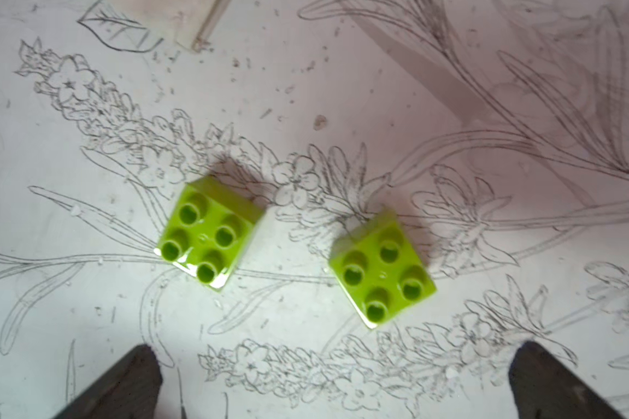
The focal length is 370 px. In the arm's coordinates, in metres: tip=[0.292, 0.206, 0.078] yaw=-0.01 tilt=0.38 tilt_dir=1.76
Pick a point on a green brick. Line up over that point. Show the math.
Green brick: at (374, 260)
Going straight down, the gripper lands at: (346, 286)
Gap right in the image ≈ 0.011 m
Gap up in the image ≈ 0.010 m
Image right, in the arm's axes = (cos(yaw), sin(yaw)) = (cos(-0.01), sin(-0.01)) = (1.000, -0.010)
Image up, in the arm's axes = (-sin(yaw), cos(yaw)) = (0.010, 1.000)
Move = gap right × image right + gap up × image up = 0.011 × (1.000, -0.010) + 0.010 × (0.010, 1.000) = (0.011, 0.010) m
Goal = tip + move = (0.292, 0.206) + (0.011, 0.010) = (0.303, 0.216) m
Distance to move = √(0.011² + 0.010²) = 0.015 m
Lined up already (within 0.02 m)? 0.015 < 0.02, so yes
